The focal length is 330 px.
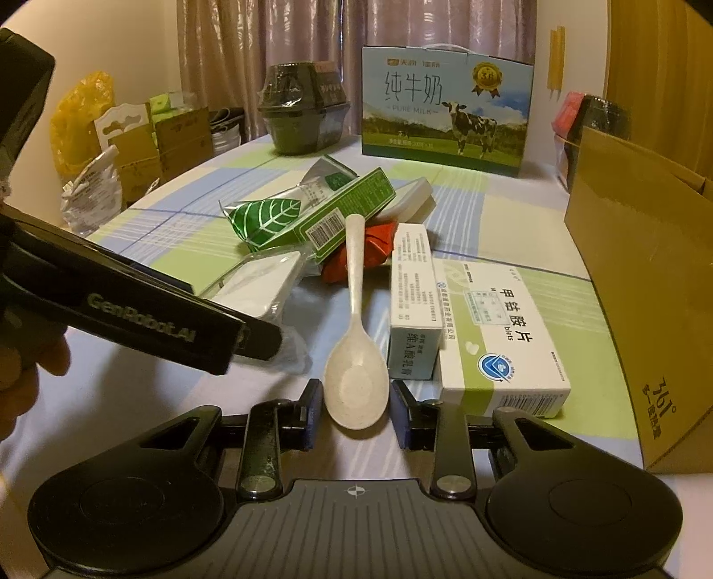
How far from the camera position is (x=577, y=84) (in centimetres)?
55.3

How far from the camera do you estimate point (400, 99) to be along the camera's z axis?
17.68 inches

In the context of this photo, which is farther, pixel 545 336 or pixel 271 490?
pixel 545 336

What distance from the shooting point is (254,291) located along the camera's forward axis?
0.180 m

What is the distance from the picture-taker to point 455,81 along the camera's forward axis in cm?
40.3

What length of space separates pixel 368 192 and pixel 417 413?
20.1cm

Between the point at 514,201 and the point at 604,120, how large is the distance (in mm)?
208

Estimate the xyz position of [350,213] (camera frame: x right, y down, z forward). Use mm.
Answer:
(-3, -69, 241)

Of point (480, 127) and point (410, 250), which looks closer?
point (410, 250)

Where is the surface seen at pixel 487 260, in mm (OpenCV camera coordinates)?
(116, -41, 276)

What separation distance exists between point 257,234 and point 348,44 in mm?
1329

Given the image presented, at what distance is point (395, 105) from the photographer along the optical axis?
45.7 cm

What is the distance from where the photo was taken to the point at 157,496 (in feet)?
0.153

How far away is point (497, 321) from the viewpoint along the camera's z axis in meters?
0.179

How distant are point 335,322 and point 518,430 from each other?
15.4cm

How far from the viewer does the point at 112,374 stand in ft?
0.568

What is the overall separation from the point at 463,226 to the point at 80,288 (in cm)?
32.8

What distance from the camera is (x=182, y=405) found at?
0.524 feet

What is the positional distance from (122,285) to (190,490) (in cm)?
6.3

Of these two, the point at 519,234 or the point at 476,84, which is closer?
the point at 519,234

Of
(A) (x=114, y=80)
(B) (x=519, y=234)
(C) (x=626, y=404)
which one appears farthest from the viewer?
(A) (x=114, y=80)

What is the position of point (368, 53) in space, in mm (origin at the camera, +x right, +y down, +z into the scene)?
(21, -396, 412)

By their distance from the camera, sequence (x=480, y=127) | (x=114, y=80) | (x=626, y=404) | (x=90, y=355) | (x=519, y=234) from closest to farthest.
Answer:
(x=626, y=404) < (x=90, y=355) < (x=519, y=234) < (x=480, y=127) < (x=114, y=80)
